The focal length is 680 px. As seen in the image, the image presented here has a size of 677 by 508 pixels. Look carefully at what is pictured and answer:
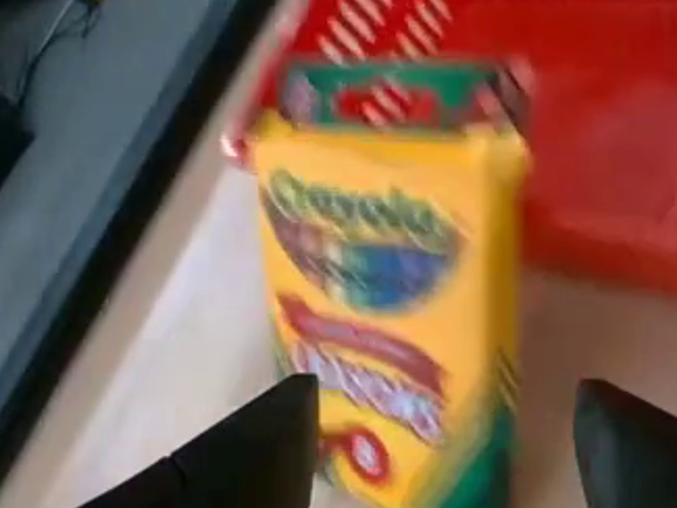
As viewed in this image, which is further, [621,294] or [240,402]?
[240,402]

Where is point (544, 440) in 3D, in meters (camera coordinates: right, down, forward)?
(0.054, 0.048, 0.169)

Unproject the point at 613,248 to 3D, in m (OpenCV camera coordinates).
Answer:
(0.056, -0.001, 0.133)

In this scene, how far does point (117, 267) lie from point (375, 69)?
19.4 cm

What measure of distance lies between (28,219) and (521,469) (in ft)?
8.054

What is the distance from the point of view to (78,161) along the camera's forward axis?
2.340 m

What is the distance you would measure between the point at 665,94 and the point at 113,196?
0.233m

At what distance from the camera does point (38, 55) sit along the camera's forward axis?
2.882 meters

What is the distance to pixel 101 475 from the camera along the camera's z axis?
26.0 cm

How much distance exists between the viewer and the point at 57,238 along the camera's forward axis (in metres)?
2.191

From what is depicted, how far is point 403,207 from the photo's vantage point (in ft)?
0.462

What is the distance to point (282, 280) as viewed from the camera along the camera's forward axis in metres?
0.179

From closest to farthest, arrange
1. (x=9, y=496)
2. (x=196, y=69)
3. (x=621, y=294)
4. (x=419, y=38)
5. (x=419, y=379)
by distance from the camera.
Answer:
(x=419, y=379) < (x=621, y=294) < (x=419, y=38) < (x=9, y=496) < (x=196, y=69)

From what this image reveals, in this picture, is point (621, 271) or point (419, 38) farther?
point (419, 38)

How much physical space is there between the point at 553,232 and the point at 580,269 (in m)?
0.044

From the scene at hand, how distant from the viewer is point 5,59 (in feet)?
9.767

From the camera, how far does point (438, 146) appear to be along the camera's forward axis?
0.134 meters

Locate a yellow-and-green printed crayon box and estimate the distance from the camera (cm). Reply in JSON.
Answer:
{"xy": [396, 313], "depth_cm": 15.1}
